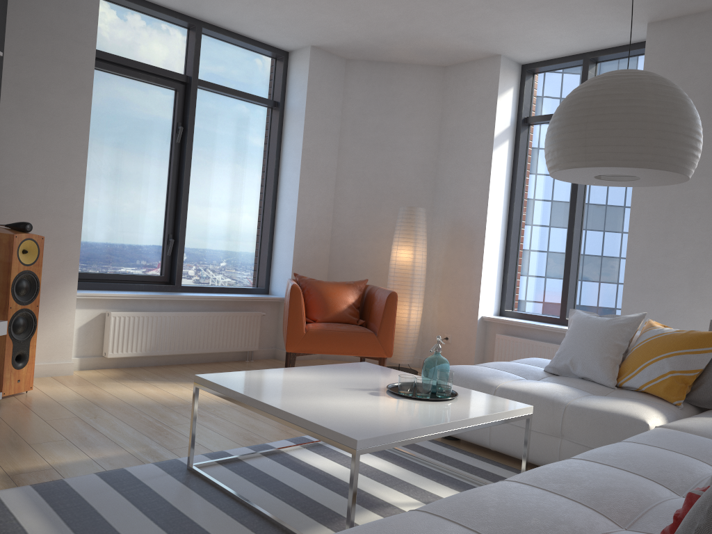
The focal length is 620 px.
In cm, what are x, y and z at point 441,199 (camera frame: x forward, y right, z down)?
(605, 84, -67)

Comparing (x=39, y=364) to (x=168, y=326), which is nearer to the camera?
(x=39, y=364)

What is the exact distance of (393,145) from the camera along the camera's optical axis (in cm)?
613

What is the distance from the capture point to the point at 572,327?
3838mm

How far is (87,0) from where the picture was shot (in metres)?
4.44

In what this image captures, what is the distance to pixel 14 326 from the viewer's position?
377cm

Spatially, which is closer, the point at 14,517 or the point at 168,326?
the point at 14,517

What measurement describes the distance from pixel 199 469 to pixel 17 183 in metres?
2.61

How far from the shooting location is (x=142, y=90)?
206 inches

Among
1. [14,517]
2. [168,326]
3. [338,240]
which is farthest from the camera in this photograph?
[338,240]

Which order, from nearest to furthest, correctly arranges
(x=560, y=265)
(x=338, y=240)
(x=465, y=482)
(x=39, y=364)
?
(x=465, y=482), (x=39, y=364), (x=560, y=265), (x=338, y=240)

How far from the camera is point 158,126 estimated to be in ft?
17.5

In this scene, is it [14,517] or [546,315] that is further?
[546,315]

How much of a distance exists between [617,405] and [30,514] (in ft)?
8.47

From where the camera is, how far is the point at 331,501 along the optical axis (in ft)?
8.49

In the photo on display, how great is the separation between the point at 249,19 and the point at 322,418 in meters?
4.14

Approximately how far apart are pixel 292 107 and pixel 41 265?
2.93 meters

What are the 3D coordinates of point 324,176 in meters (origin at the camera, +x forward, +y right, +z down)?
(6.05, -0.31, -0.88)

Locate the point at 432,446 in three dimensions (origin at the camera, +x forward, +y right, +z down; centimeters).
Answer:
(349, 43, 102)

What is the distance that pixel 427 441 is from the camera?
3570 mm

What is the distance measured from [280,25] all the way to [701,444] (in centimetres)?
455

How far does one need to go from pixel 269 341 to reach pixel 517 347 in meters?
2.31

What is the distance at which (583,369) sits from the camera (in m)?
3.63
